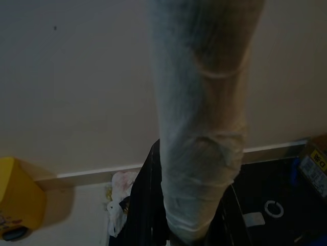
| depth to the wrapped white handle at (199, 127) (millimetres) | 53 |
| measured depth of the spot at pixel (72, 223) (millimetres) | 755 |
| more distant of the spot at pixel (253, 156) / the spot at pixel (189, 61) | spot at pixel (253, 156) |
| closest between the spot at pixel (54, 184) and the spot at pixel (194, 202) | spot at pixel (194, 202) |
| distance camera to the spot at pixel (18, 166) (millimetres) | 731 |
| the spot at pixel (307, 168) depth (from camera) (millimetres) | 740 |
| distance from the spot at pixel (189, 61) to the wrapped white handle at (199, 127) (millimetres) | 16 |
